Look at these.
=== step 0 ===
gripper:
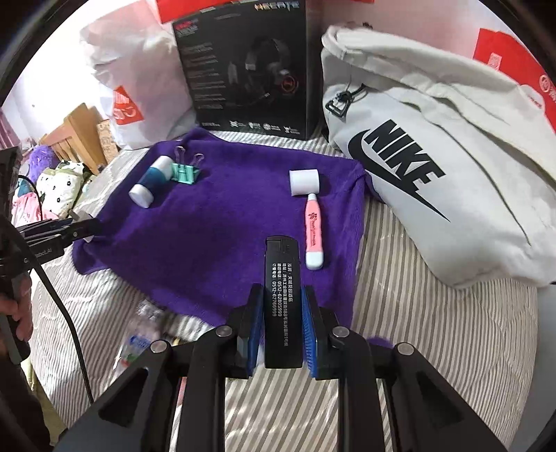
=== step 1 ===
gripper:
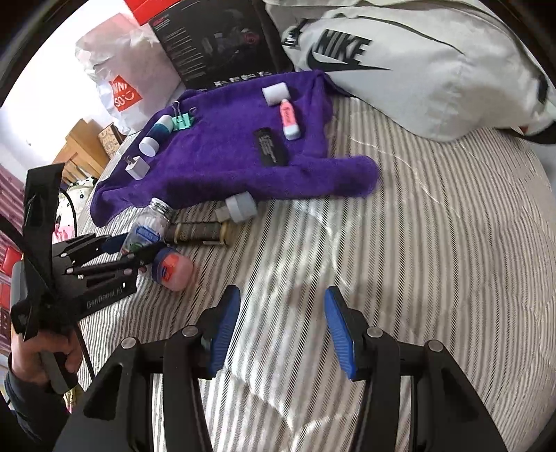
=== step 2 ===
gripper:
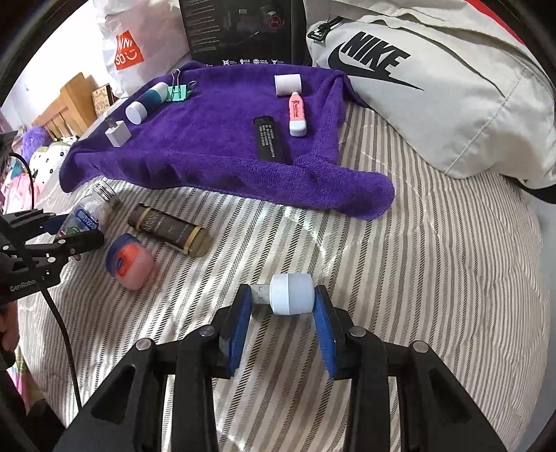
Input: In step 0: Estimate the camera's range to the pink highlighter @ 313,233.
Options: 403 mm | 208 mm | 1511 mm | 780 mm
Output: 208 mm
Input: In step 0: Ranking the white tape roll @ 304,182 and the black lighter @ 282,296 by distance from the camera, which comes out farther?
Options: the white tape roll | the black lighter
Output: the white tape roll
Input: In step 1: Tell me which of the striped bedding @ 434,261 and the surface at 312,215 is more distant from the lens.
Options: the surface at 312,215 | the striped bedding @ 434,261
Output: the surface at 312,215
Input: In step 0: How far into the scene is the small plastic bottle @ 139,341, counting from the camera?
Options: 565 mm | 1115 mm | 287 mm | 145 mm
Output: 145 mm
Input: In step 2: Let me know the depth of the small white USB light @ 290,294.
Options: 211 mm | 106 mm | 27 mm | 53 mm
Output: 106 mm
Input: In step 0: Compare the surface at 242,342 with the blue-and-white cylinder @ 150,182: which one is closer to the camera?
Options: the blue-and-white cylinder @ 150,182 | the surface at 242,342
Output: the surface at 242,342
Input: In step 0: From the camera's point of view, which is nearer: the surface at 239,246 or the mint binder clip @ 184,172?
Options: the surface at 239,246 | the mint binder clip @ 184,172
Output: the surface at 239,246
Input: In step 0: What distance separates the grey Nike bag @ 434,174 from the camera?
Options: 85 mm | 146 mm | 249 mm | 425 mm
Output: 146 mm
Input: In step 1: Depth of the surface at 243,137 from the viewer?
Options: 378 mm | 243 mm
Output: 243 mm
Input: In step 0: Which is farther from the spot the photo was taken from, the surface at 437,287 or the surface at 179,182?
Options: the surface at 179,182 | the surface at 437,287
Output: the surface at 179,182
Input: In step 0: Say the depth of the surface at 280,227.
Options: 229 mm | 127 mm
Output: 229 mm
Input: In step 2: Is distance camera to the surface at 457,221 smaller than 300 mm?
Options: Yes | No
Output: Yes
